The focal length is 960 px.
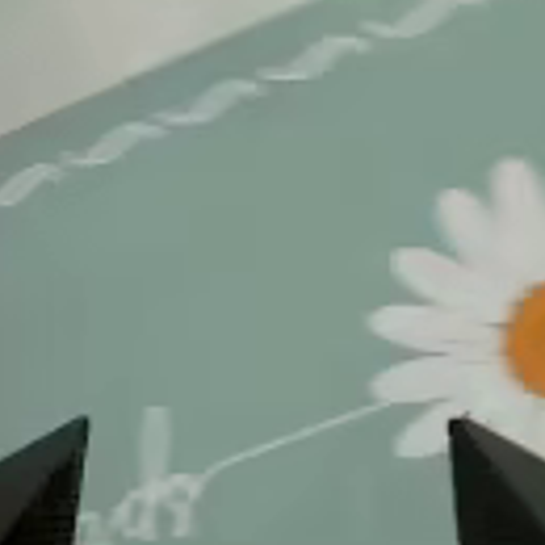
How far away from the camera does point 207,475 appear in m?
0.342

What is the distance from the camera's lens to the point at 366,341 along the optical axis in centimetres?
32.8

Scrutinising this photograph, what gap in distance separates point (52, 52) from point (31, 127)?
2.8 centimetres

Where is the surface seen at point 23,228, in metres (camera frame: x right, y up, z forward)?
(-0.091, 0.016, 0.349)

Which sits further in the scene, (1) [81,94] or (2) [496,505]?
(1) [81,94]

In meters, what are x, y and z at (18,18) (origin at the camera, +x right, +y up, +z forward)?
(-0.091, 0.092, 0.344)

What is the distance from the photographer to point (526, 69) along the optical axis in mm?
313

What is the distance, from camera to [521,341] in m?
0.318

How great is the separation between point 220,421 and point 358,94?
123 mm

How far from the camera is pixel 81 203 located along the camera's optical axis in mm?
345

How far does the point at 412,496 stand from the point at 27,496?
0.196 m

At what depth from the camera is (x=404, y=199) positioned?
32.3cm

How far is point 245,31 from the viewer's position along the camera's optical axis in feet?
1.082

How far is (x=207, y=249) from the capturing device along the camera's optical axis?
0.337m

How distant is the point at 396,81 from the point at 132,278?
11.5 centimetres

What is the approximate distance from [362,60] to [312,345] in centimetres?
9.8

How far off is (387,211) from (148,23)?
0.107 m

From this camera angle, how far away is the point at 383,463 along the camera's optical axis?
1.078 feet

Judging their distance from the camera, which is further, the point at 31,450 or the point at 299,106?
the point at 299,106

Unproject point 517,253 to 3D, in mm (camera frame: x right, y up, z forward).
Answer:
(81, 6, 317)
